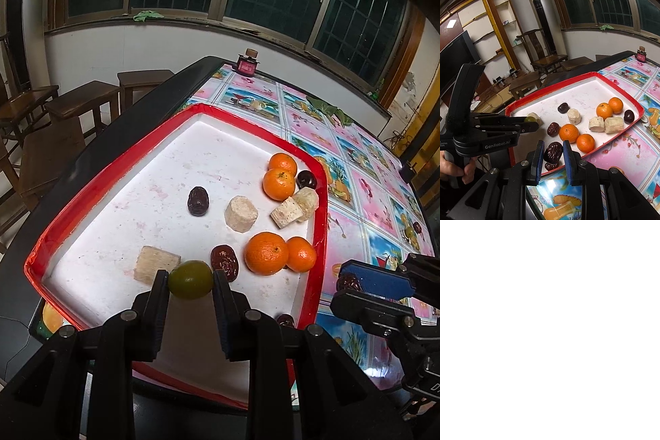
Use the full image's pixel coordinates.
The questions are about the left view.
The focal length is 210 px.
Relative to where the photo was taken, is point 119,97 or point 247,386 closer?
point 247,386

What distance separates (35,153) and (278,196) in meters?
0.788

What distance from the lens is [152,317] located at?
74 mm

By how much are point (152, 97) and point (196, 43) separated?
3.665ft

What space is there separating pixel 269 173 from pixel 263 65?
1266 mm

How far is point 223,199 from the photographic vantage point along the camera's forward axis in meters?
0.210

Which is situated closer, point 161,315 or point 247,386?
point 161,315

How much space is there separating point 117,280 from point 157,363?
68 millimetres

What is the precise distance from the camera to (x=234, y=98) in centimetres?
38.4

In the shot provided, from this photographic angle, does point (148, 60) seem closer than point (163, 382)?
No

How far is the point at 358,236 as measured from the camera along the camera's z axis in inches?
10.20

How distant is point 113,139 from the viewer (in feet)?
0.735

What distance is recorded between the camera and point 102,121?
1.197 metres

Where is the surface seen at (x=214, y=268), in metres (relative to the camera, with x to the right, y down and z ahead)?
(-0.004, 0.036, 0.155)

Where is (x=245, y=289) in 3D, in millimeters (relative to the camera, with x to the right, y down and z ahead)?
(22, 56, 165)

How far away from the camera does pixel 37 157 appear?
1.603 feet

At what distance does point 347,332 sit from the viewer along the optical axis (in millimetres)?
172

